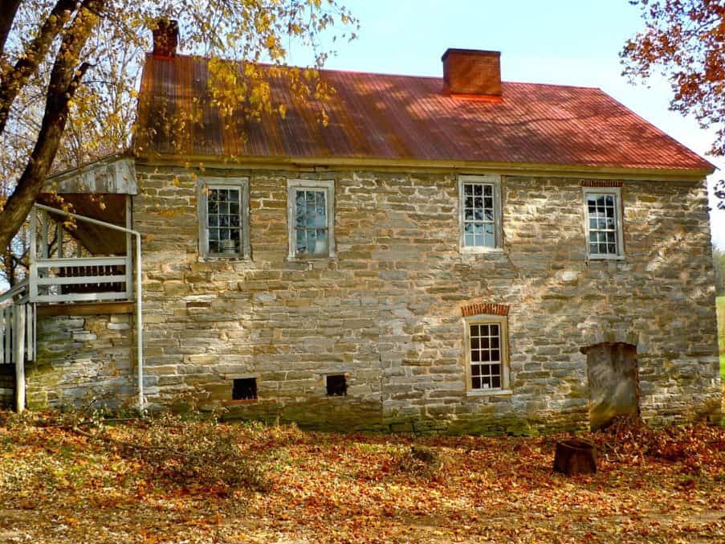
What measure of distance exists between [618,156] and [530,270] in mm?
3602

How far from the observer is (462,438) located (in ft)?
44.0

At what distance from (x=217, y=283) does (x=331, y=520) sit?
241 inches

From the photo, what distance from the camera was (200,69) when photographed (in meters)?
15.4

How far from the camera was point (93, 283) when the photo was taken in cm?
1214

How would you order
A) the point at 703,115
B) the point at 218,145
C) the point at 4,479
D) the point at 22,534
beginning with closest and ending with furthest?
1. the point at 22,534
2. the point at 4,479
3. the point at 218,145
4. the point at 703,115

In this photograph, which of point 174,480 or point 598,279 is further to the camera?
point 598,279

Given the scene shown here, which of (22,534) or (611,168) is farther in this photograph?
(611,168)

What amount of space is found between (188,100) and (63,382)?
247 inches

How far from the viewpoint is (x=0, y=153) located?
2199 centimetres

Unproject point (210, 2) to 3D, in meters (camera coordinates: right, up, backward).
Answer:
(-2.33, 4.13, -10.05)

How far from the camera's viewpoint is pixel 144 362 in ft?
40.0

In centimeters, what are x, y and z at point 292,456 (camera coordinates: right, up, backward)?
(-111, -292, -1055)

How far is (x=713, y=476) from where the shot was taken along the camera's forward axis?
10267 mm

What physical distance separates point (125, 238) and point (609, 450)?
404 inches

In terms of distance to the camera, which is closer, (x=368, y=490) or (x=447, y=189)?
(x=368, y=490)

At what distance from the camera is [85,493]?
8.26 metres

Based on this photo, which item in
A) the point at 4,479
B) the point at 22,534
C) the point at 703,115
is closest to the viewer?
the point at 22,534

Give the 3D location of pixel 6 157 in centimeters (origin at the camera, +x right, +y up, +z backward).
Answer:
(-1183, 382, -2194)

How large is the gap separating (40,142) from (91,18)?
69.3 inches

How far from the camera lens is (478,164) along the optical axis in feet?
45.9

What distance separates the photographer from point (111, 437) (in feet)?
34.7

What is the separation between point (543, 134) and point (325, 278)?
21.7 feet
